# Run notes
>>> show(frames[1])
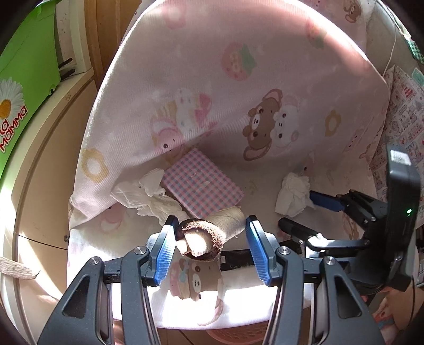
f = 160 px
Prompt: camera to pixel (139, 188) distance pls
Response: 148 millimetres

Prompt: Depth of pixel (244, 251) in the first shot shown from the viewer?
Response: 156 millimetres

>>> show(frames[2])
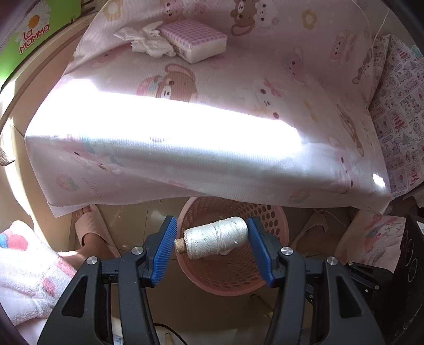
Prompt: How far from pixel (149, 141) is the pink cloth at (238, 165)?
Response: 62 millimetres

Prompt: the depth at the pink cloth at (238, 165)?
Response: 111 millimetres

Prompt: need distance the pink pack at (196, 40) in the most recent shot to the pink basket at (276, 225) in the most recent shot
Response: 382 millimetres

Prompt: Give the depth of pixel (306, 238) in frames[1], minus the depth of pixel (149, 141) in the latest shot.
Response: 31 millimetres

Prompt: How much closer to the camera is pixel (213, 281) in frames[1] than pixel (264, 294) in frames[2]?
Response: 315 millimetres

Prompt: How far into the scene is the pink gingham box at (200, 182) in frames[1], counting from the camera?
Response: 157 millimetres

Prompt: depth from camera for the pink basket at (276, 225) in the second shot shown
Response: 352 millimetres

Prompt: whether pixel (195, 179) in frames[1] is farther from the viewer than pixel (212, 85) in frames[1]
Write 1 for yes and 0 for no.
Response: 1

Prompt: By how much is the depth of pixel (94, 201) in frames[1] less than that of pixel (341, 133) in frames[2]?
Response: 34 millimetres

